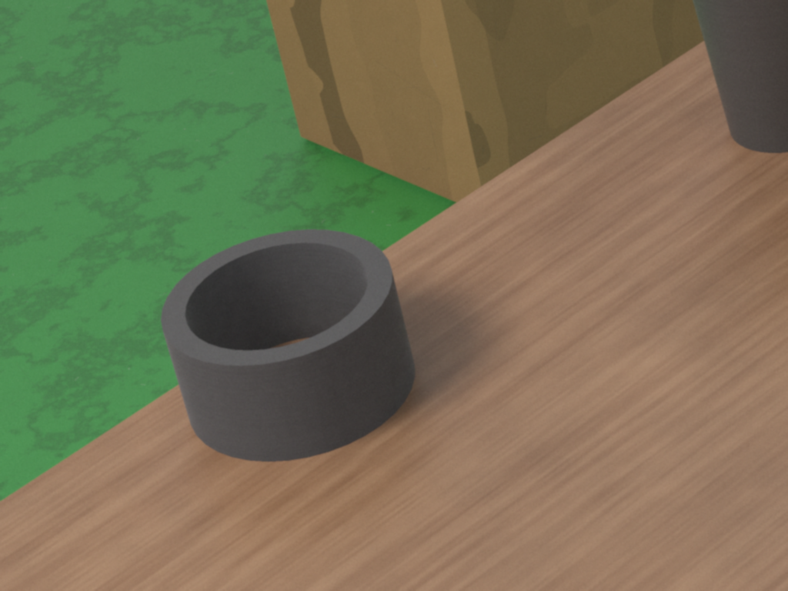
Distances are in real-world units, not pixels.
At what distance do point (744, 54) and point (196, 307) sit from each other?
0.863 feet

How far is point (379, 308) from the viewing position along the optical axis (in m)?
1.14

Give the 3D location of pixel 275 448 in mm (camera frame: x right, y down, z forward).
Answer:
(-47, 61, 1145)

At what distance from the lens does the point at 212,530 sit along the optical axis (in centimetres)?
111.9

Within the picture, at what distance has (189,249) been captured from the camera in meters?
2.70

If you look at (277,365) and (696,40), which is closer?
(277,365)

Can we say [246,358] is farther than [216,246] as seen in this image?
No

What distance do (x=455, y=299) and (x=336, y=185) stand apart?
1530 millimetres

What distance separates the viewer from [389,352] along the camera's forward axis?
1.15 metres

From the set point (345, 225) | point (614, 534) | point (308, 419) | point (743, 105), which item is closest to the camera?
point (614, 534)

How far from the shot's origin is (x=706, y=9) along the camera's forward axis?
4.049 feet

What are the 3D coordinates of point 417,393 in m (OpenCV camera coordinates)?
(0.010, 0.040, 1.168)

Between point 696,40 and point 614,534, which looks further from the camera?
point 696,40

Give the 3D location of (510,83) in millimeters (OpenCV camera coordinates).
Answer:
(106, -193, 2605)

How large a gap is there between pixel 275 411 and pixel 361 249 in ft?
0.28

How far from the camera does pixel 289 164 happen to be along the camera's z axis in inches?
110.06

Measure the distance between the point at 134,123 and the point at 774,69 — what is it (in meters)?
1.75

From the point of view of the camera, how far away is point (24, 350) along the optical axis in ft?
8.57

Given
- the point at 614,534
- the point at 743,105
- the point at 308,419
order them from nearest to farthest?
the point at 614,534 < the point at 308,419 < the point at 743,105

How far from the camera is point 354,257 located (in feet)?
3.85

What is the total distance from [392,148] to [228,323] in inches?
59.61

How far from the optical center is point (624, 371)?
1152mm

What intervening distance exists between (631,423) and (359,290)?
0.445 feet
